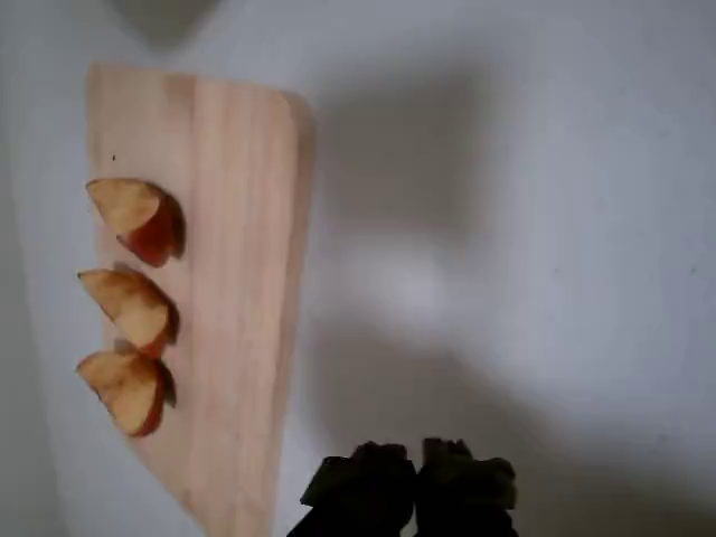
- Find the distance between the spot at pixel column 577, row 37 and the spot at pixel column 491, row 154. Measure in mm. Number only.
= 24
- If I drew a straight line from the spot at pixel column 620, row 398 to the spot at pixel column 427, row 408, how long would it be? Measure in mm. Number only.
= 45
- Of the two, the spot at pixel column 384, row 396 and the spot at pixel column 577, row 37, which one is farther back?
= spot at pixel column 384, row 396
- Depth of the spot at pixel column 299, row 184 from the viewer? Measure in mm. Number only.
= 116
- I'd like the distance from the camera to the spot at pixel column 633, row 275. Measure in mm. Number only.
= 73
- Going by depth from the camera, is the spot at pixel column 491, row 154 the nearer one relative to the spot at pixel column 427, row 408?
= yep
- At what distance from the camera does the spot at pixel column 620, row 398 appear? Measure in mm. Number only.
= 80
